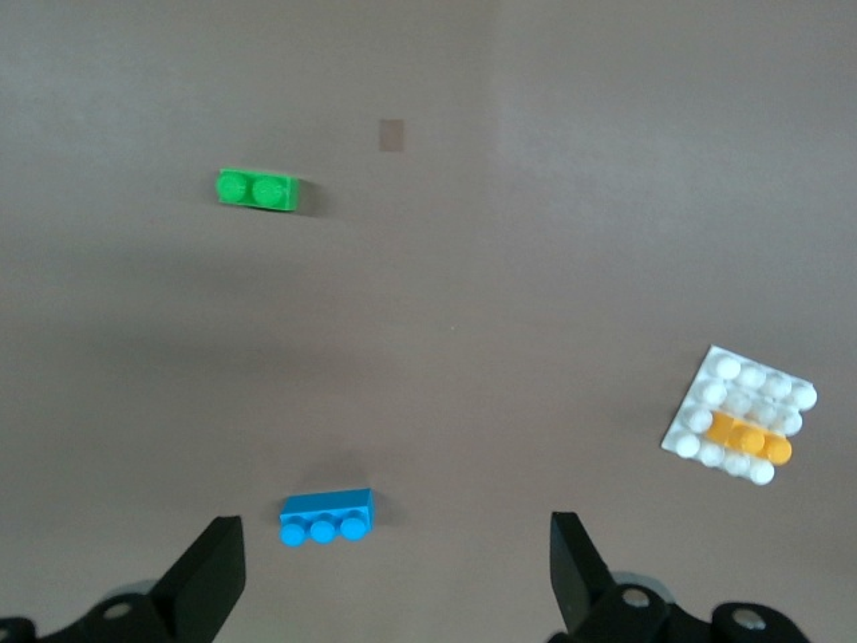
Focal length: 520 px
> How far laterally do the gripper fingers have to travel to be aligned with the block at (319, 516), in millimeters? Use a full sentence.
For the fingers to line up with the block at (319, 516), the hand should shift 110 millimeters to the left.
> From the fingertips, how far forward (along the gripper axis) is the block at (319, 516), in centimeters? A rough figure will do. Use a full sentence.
Along where the gripper points, the separation between its tips and the block at (319, 516) is 37 centimeters.
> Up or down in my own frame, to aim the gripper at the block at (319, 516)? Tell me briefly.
Go down.
